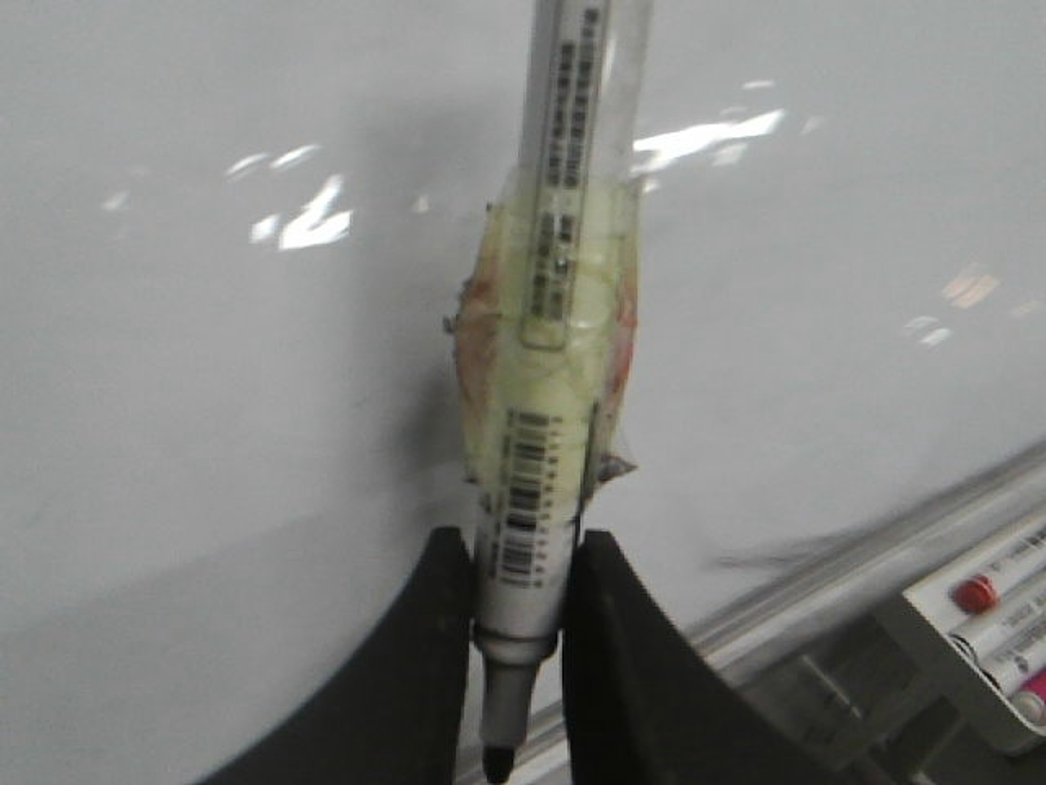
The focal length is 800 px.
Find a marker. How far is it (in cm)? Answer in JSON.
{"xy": [546, 318], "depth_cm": 10.4}
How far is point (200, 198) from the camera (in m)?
0.129
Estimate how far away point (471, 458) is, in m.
0.117
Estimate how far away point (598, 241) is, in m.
0.103
